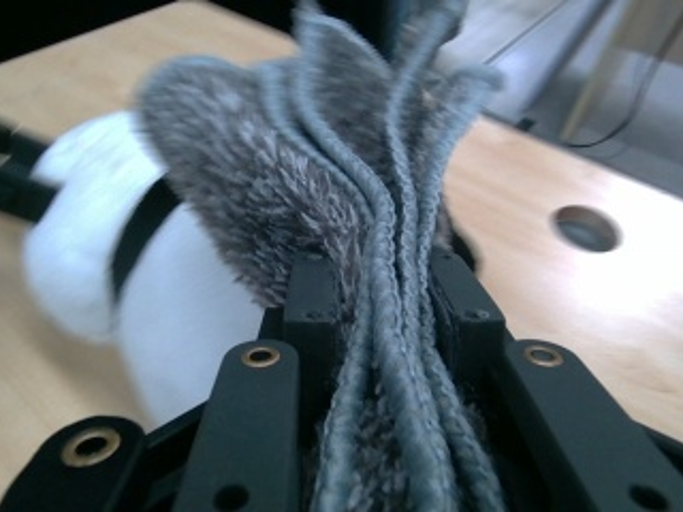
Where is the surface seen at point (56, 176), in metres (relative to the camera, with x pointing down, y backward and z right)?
(-0.041, -0.232, -0.145)

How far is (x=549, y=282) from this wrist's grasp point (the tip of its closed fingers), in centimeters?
24.1

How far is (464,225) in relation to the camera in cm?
34.5

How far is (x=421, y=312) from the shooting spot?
0.085 m

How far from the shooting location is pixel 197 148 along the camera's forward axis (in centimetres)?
10.0

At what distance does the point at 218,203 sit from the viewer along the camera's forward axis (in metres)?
0.104

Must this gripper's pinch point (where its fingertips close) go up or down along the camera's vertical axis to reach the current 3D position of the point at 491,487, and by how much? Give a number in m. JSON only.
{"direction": "down", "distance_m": 0.025}

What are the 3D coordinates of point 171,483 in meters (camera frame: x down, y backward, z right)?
(0.031, -0.062, -0.023)

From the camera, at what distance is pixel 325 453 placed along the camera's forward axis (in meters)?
0.067

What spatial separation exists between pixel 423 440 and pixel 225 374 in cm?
3.0

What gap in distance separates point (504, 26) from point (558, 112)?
71.6 centimetres

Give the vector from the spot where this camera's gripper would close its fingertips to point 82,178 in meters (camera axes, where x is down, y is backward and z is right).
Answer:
(-0.044, -0.110, -0.134)

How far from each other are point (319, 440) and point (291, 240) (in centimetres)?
4.4

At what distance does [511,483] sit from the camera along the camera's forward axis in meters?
0.063

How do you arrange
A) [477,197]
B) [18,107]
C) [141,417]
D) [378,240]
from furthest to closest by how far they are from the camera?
[18,107], [477,197], [141,417], [378,240]

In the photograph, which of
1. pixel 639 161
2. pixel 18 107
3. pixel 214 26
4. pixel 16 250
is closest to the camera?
pixel 16 250

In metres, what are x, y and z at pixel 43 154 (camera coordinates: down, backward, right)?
(-0.055, -0.249, -0.162)

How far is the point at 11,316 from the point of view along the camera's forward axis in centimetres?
27.4

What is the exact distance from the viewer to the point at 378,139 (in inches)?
4.13

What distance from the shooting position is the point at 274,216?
3.89 inches

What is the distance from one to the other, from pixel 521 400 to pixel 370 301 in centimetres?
3.1

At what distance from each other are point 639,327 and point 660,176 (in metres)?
1.461

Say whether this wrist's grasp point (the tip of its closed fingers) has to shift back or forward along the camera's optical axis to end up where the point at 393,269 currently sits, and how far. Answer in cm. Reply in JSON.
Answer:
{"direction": "back", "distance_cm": 2.5}

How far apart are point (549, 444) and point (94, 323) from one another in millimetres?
221

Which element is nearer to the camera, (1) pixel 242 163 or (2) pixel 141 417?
(1) pixel 242 163

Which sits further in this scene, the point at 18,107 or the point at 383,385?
the point at 18,107
